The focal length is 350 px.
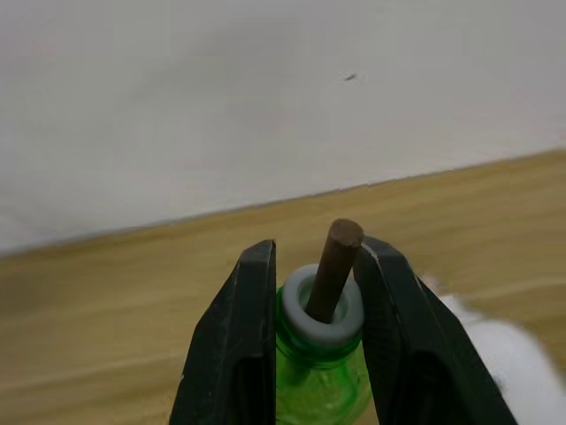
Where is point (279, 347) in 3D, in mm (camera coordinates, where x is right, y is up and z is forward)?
(-1, -34, 86)

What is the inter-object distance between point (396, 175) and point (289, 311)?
0.246 m

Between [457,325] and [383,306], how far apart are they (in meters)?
0.014

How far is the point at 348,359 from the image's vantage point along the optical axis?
0.284ft

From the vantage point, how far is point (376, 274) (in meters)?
0.078

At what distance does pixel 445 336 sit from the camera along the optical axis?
62 millimetres

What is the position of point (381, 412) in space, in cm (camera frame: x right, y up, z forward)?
(2.1, -4.2, 7.3)

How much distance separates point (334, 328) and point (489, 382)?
0.109 feet

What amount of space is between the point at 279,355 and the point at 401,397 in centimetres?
3.2

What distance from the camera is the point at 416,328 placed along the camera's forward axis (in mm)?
63

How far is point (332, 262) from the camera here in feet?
0.247

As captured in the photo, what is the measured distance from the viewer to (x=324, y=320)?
0.086 m

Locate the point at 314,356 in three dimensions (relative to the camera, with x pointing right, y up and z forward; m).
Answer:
(0.007, -0.035, 0.083)

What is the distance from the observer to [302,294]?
88 mm

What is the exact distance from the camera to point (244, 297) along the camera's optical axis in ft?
0.229

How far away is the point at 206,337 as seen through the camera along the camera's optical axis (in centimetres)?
6.5
